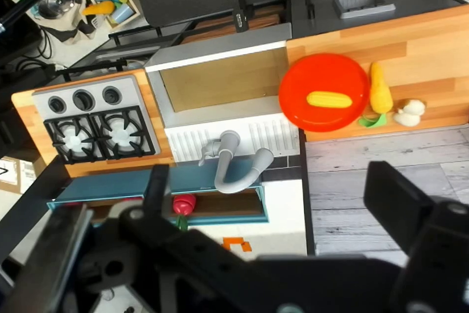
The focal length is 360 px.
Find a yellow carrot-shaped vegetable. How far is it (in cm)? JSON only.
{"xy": [380, 91], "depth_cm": 74.1}
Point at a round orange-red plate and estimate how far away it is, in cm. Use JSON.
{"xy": [328, 72], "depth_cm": 76.1}
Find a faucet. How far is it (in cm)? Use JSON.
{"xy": [220, 148], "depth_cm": 89.8}
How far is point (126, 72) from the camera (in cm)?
90.6
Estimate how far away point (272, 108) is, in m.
0.894
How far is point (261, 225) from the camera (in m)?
0.995
